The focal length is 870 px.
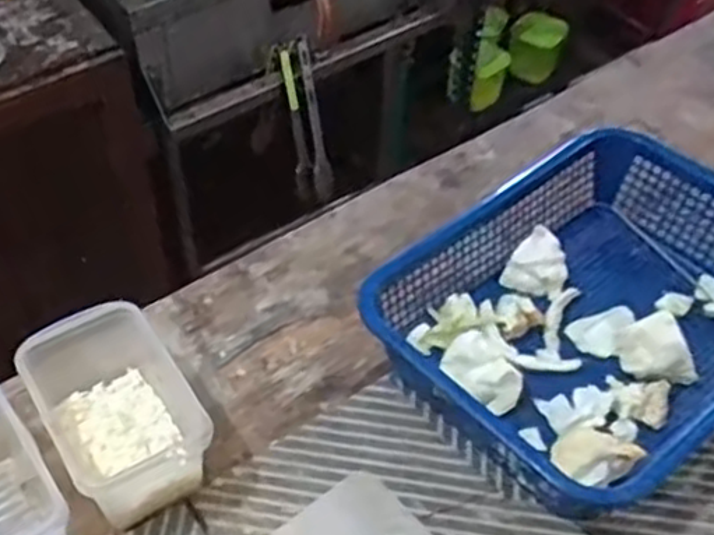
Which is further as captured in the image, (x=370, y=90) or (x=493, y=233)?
(x=370, y=90)

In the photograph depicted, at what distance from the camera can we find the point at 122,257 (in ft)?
4.84

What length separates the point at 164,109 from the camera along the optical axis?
1.40m

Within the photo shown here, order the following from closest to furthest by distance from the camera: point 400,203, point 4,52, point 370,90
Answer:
1. point 400,203
2. point 4,52
3. point 370,90

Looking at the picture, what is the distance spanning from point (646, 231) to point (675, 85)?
268mm

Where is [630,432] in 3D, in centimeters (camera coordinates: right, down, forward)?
(21.2, 13.0, 70.9)

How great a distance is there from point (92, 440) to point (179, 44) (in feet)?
2.81

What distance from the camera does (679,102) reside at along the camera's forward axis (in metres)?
1.00

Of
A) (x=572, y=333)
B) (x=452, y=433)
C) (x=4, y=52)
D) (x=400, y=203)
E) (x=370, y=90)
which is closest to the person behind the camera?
(x=452, y=433)

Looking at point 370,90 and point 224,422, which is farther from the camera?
point 370,90

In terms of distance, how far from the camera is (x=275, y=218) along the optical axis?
155.1cm

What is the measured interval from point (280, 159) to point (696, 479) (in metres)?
0.95

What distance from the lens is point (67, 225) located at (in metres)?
1.39

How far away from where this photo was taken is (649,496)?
686 mm

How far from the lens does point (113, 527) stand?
65.1 centimetres

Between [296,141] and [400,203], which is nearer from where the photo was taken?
[400,203]

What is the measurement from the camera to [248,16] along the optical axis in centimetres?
139.8

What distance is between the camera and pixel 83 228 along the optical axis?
55.58 inches

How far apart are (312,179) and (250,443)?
2.833ft

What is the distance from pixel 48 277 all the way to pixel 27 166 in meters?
0.20

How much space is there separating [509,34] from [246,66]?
22.46 inches

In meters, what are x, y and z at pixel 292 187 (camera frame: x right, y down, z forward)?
(-0.114, -0.138, 1.525)

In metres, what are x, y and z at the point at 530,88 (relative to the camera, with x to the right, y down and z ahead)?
(0.331, -0.346, 1.776)
